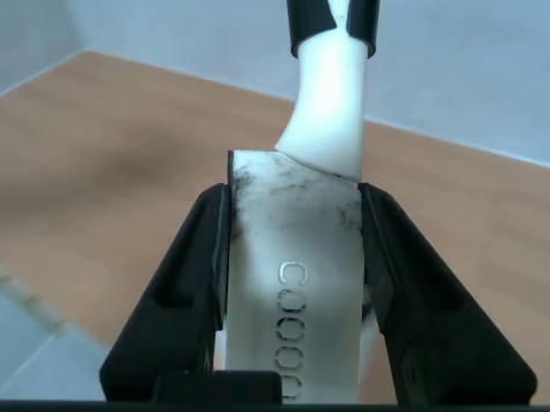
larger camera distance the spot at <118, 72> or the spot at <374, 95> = spot at <118, 72>
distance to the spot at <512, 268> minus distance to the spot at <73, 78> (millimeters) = -489
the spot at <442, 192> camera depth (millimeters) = 563
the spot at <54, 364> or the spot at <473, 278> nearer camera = spot at <473, 278>
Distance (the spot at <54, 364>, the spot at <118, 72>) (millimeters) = 966
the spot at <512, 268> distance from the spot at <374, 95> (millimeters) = 353
